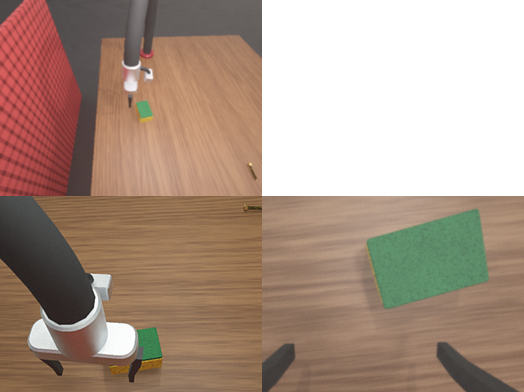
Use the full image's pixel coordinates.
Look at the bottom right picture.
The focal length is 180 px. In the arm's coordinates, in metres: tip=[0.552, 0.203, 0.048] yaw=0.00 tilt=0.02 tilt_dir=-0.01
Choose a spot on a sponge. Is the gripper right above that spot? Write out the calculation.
Sponge: at (429, 259)
Where the gripper would land: (365, 323)
Offset right in the image ≈ 0.047 m
Offset up in the image ≈ 0.064 m
Image right, in the arm's axes = (cos(yaw), sin(yaw)) = (cos(0.00), sin(0.00)) = (1.000, 0.000)
Image up, in the arm's axes = (-sin(yaw), cos(yaw)) = (0.000, 1.000)
Move = offset right × image right + offset up × image up = 0.047 × (1.000, 0.000) + 0.064 × (0.000, 1.000) = (0.047, 0.064) m
Goal = tip + move = (0.552, 0.203) + (0.047, 0.064) = (0.599, 0.267) m
Length of the move = √(0.047² + 0.064²) = 0.079 m
Lined up (within 0.02 m)? 0.079 ≥ 0.02, so no
